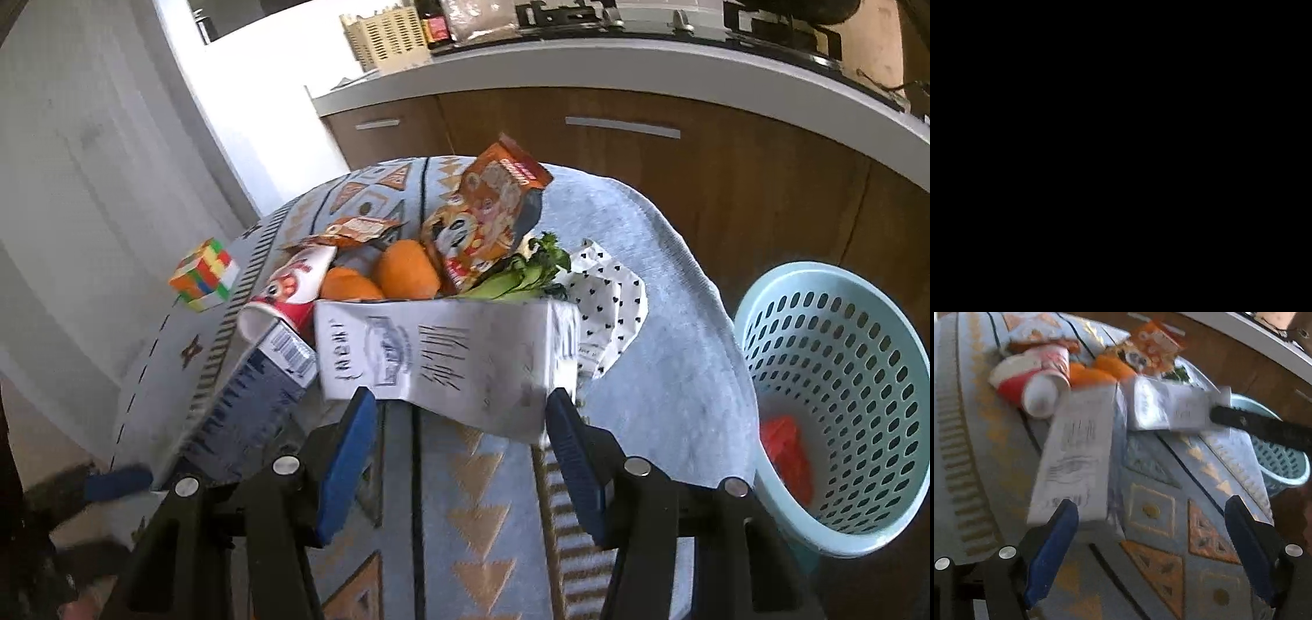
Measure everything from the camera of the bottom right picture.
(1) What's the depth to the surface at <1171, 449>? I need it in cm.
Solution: 26.8
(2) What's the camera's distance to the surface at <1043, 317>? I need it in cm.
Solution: 35.5
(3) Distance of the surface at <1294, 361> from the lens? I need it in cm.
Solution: 47.7
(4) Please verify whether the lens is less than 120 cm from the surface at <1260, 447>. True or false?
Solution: true
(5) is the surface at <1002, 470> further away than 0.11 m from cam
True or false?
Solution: true
